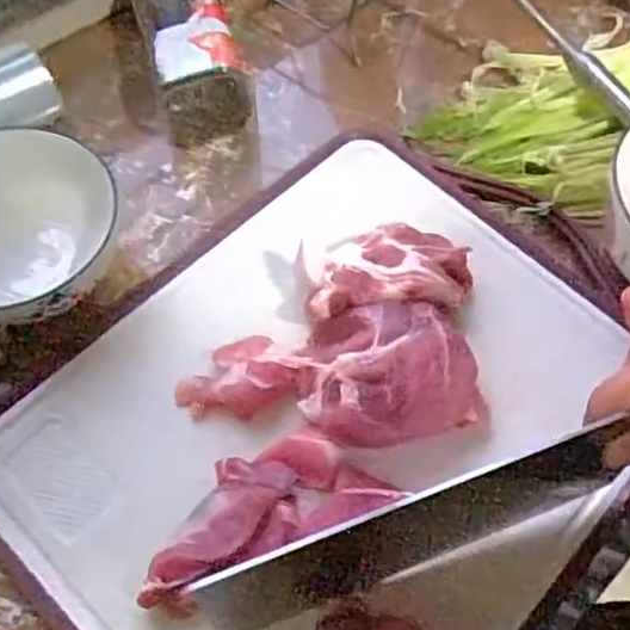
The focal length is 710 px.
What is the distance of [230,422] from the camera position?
1.366ft

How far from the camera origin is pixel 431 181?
0.508m

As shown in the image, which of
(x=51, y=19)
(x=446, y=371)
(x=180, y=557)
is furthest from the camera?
(x=51, y=19)

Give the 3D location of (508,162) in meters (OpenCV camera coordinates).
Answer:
(0.144, -0.113, 0.517)

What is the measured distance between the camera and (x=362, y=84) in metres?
0.576

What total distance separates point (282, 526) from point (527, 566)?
0.452 ft

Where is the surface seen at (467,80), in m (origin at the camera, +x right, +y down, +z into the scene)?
(0.124, -0.191, 0.570)

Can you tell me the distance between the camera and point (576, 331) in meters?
0.453

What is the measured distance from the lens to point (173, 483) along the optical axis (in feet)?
1.326

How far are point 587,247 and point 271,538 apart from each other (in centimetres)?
28.9

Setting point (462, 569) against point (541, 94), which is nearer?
point (462, 569)

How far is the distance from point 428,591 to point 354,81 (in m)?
0.390

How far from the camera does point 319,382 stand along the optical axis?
0.406m

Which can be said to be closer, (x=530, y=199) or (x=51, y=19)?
(x=530, y=199)

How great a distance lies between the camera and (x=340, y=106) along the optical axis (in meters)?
0.560

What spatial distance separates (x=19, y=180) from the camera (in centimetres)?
45.1

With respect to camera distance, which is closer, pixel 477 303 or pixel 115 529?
pixel 115 529

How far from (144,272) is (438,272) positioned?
197 mm

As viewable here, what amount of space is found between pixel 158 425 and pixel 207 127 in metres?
0.230

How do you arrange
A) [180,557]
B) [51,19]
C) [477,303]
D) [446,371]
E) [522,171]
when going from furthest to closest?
[51,19] → [522,171] → [477,303] → [446,371] → [180,557]

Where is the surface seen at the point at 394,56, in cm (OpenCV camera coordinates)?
(6.7, -21.8, 59.3)

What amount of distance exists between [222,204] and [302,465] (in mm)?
208

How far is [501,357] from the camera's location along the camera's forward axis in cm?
45.2
